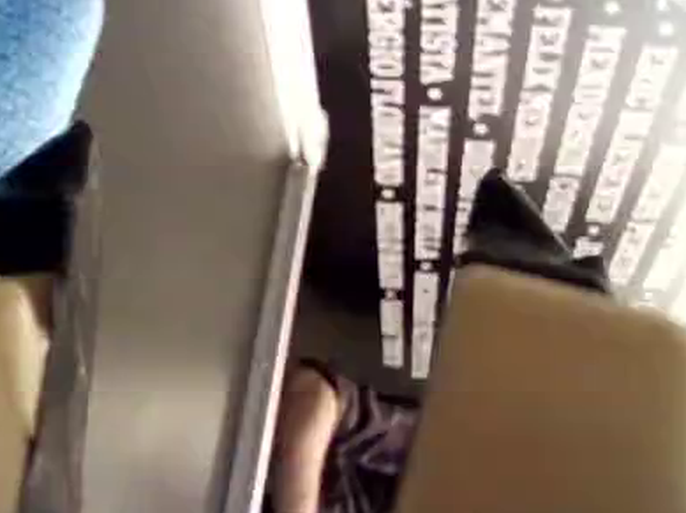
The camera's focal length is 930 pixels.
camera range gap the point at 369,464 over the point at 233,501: 49.1 centimeters
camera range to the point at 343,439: 108.1 centimeters
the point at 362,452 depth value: 108.6 centimeters
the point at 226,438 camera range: 60.9 centimeters
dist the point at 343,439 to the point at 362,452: 2.7 centimeters
